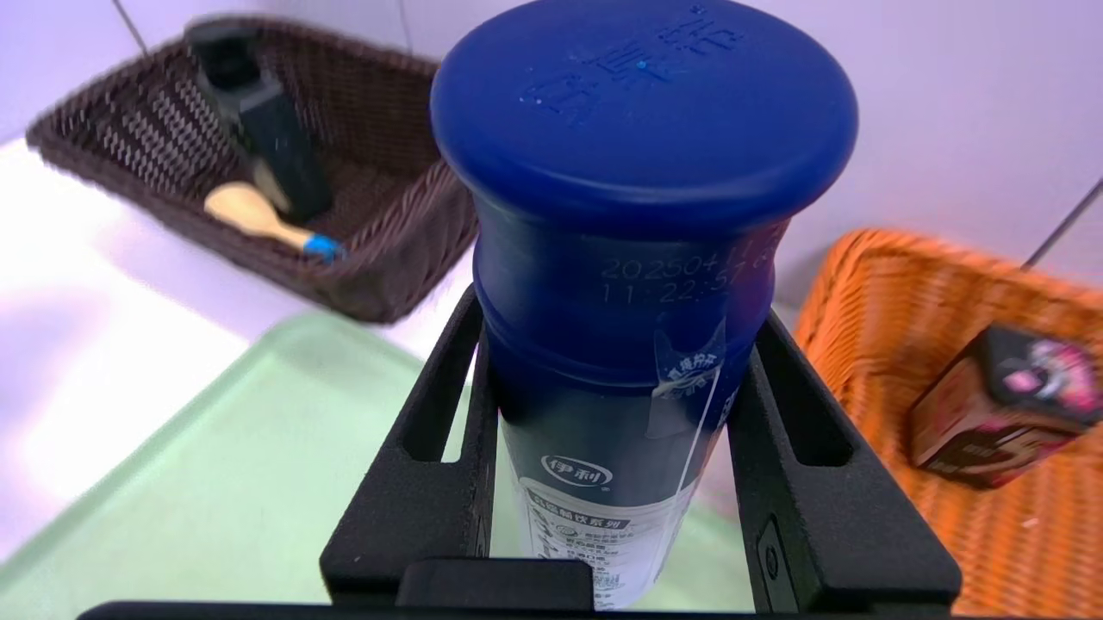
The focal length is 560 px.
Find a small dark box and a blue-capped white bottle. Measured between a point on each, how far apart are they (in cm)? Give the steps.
Small dark box: at (1012, 401), depth ≈ 23.2 cm
Blue-capped white bottle: at (644, 119), depth ≈ 6.2 cm
Offset across the image ≈ 19.1 cm
Depth offset = 23.2 − 6.2 = 17.0 cm
Distance = √(offset across the image² + depth offset²) = √(19.1² + 17.0²) = 25.6 cm
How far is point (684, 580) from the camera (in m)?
0.27
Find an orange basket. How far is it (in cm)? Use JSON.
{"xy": [909, 294], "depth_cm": 30.9}
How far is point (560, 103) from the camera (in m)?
0.06
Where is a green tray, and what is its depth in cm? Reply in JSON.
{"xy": [201, 526], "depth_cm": 29.5}
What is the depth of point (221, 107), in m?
0.36
